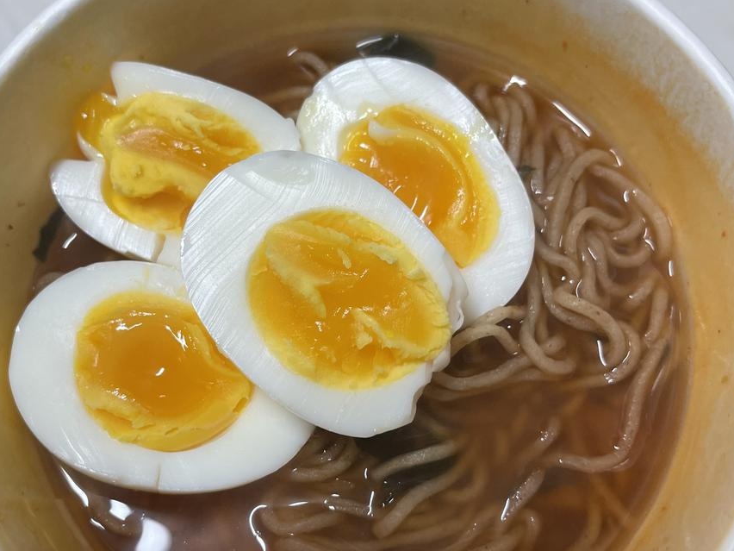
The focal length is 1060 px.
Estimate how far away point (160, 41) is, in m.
0.202
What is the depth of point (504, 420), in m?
0.206
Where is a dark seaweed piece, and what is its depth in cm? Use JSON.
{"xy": [397, 48], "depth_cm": 21.8}
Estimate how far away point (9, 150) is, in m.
0.186
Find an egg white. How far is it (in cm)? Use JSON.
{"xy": [88, 438], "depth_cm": 18.2}
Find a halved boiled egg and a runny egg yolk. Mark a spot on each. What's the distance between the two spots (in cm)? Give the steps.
Halved boiled egg: at (141, 385), depth ≈ 18.5 cm
Runny egg yolk: at (344, 300), depth ≈ 18.2 cm
Offset across the image ≈ 3.9 cm
Depth offset = 18.5 - 18.2 = 0.3 cm
Straight-line distance = √(offset across the image² + depth offset²) = √(3.9² + 0.3²) = 3.9 cm
